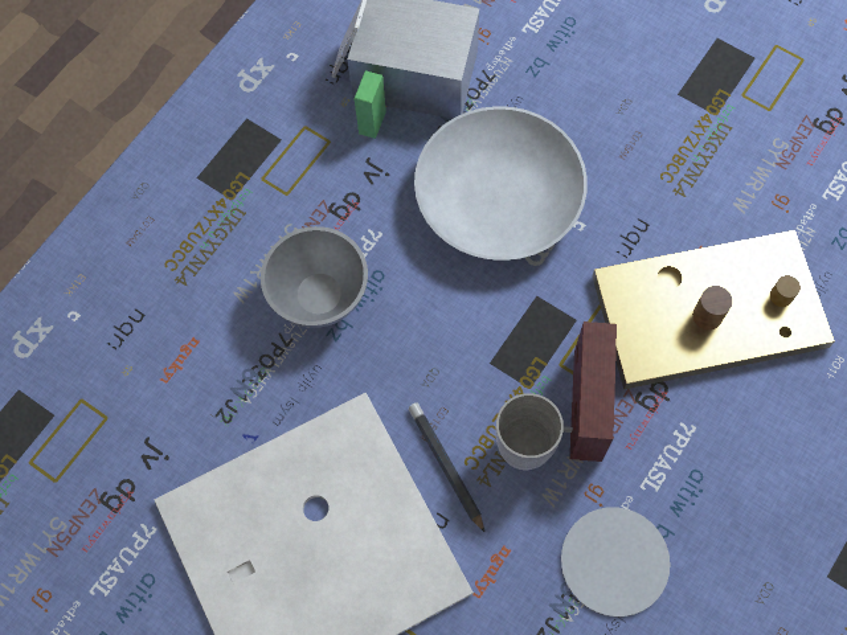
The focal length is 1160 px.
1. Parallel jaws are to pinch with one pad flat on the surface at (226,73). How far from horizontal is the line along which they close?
90 deg
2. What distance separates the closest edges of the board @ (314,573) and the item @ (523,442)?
7.6 centimeters
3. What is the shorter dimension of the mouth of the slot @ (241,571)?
1.2 centimeters
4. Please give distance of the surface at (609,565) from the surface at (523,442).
12.6 centimeters
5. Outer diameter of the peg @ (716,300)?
2.7 centimeters
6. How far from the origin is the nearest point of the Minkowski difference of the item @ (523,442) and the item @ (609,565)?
5.5 centimeters
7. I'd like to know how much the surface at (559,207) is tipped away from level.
37 deg
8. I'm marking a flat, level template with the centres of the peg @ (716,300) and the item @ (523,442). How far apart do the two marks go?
20.3 centimeters
